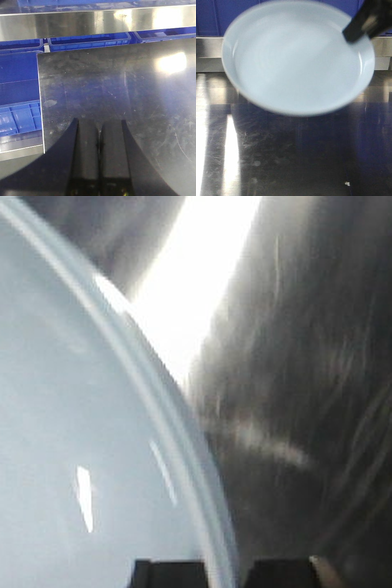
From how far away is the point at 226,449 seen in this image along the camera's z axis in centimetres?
30.2

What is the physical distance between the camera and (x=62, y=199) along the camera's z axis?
0.35 metres

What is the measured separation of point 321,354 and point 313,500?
67 mm

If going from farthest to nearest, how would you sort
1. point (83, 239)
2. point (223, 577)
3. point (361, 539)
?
point (83, 239) → point (361, 539) → point (223, 577)

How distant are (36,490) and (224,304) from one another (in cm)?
20.5

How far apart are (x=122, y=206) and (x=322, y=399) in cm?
13.5

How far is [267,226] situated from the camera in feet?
1.11

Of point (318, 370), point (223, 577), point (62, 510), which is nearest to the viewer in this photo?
point (223, 577)

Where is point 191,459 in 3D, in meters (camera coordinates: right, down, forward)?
(-0.001, 0.011, 0.113)

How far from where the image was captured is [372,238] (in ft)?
1.08

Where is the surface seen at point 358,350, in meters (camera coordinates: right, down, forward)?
(0.071, -0.018, 0.307)

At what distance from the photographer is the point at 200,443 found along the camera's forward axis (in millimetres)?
115

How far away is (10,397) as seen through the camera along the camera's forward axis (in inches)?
5.34

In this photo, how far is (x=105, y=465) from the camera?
0.13 metres

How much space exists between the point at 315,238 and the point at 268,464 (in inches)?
4.51

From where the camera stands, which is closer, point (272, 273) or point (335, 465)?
point (335, 465)

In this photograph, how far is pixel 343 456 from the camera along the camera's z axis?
11.32 inches

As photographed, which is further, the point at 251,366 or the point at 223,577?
the point at 251,366

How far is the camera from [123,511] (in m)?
0.13

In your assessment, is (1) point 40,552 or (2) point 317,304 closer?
(1) point 40,552

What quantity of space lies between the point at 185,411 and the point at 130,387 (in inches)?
0.44

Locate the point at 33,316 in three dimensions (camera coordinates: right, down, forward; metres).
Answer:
(-0.029, -0.013, 0.127)

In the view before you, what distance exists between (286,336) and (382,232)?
0.07 meters
